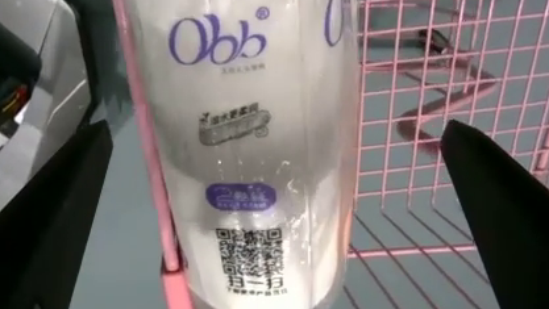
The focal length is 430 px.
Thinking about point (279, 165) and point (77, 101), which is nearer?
point (279, 165)

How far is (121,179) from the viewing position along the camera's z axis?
33.85 inches

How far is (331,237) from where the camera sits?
176 mm

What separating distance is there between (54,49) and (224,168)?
561mm

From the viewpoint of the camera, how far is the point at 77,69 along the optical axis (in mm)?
612

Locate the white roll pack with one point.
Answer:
(231,71)

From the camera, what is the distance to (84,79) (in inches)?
24.41

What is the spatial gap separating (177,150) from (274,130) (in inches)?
1.44

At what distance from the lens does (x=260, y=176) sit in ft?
0.485

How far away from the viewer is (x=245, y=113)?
0.135 meters

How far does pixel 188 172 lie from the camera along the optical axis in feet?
0.503

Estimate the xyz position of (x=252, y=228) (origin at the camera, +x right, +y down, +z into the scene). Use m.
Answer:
(-0.009, 0.027, 0.157)

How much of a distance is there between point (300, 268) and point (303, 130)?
0.059m

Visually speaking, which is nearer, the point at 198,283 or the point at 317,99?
the point at 317,99

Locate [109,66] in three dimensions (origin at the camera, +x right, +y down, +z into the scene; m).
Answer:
(-0.303, -0.161, 0.767)

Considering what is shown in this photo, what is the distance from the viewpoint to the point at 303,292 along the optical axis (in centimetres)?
17.7

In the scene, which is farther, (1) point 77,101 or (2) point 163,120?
(1) point 77,101

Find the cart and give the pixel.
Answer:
(129,46)

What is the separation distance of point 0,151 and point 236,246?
2.181ft
